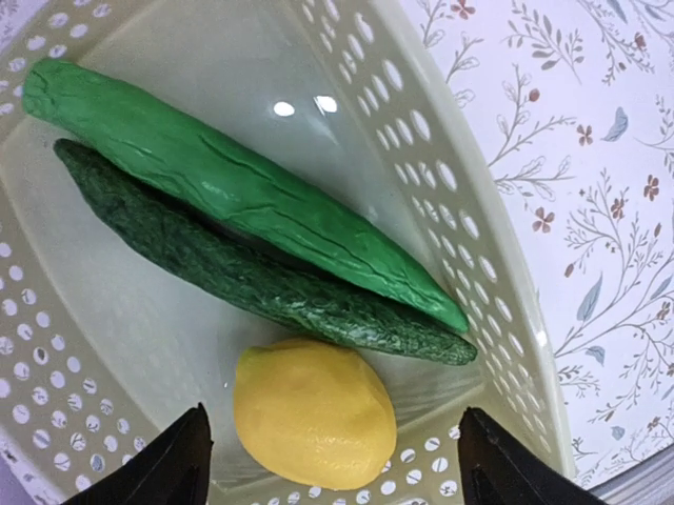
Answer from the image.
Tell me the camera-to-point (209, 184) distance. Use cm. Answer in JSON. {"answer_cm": 12.8}
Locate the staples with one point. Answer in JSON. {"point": null}
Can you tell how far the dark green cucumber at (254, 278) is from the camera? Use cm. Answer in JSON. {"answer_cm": 13.6}
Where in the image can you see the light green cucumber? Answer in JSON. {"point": [242, 190]}
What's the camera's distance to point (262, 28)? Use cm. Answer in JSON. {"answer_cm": 13.8}
